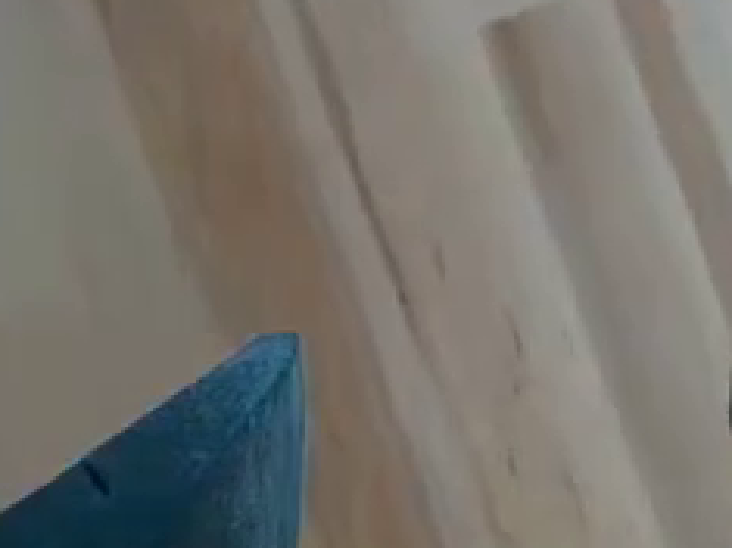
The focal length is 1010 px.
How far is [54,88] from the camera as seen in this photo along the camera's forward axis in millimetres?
225

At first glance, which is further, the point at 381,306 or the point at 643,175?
the point at 643,175

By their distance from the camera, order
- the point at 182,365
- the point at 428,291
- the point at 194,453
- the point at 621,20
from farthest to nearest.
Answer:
the point at 621,20 > the point at 428,291 > the point at 182,365 > the point at 194,453

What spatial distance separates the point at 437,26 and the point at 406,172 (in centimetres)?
3.9

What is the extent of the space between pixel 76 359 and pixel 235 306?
0.04 meters

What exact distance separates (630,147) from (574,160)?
0.02 m

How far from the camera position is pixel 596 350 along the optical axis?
271mm

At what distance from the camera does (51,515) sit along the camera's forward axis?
0.07m

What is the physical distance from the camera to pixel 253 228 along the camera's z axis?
240mm

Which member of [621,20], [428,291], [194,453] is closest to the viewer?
[194,453]

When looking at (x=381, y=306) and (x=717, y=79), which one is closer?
(x=381, y=306)

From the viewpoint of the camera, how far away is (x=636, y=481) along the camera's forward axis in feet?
0.90

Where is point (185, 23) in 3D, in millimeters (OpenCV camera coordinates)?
(-41, -59, 235)

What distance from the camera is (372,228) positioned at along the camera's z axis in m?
0.25

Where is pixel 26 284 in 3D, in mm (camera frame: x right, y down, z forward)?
(-72, 2, 223)

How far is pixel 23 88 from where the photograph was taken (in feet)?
0.73

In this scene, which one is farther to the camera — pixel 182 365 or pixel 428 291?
pixel 428 291

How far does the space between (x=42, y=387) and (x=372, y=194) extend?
0.09 metres

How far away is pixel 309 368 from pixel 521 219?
0.07 m

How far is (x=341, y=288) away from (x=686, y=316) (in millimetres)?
102

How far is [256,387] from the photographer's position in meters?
0.09

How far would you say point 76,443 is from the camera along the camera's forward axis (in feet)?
0.74

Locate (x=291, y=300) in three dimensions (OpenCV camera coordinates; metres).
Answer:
(-0.017, 0.006, 0.243)
